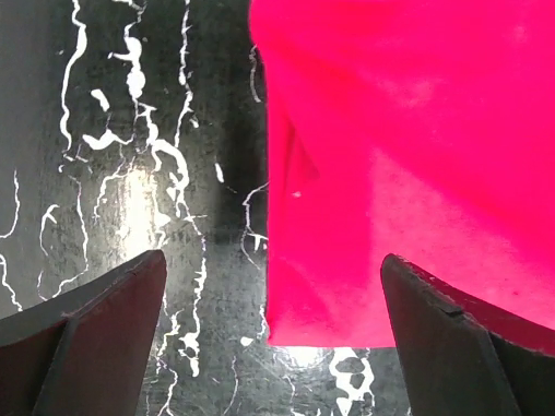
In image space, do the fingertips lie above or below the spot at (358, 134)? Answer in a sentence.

The fingertips appear below the spot at (358, 134) in the photo.

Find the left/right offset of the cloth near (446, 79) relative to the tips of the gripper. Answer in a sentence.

Centering the tool tip on the cloth calls for a sideways translation of 8.3 cm right.

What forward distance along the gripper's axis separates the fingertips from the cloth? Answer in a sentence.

The fingertips would draw level with the cloth after a forward move of 10.3 cm.

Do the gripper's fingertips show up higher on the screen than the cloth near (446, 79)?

No.

